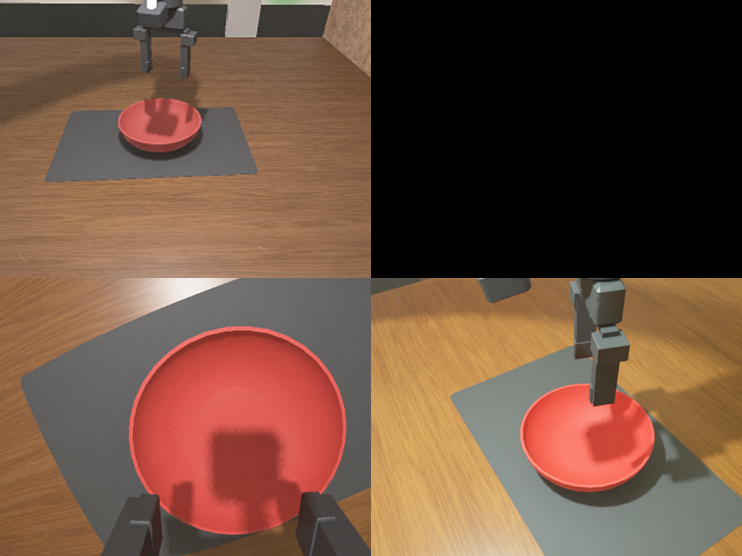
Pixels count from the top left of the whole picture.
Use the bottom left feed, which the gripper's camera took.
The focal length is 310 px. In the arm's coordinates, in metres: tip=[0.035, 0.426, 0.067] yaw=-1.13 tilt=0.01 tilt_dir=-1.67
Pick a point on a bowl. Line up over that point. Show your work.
Bowl: at (237, 429)
Going straight down, the gripper lands at: (218, 423)
Offset right in the picture ~ 0.018 m
Offset up in the picture ~ -0.007 m
Picture right, in the arm's axes = (cos(yaw), sin(yaw)) = (cos(-1.13), sin(-1.13)) = (0.427, -0.904)
Picture up, in the arm's axes = (-sin(yaw), cos(yaw)) = (0.904, 0.427)
Move = offset right * picture right + offset up * picture up = 0.018 * (0.427, -0.904) + (-0.007) * (0.904, 0.427) = (0.001, -0.019) m
New position = tip + move = (0.035, 0.426) + (0.001, -0.019) = (0.036, 0.407) m
Length of the move = sqrt(0.001**2 + (-0.019)**2) = 0.019 m
Lined up to begin with (within 0.02 m)? 0.019 < 0.02, so yes
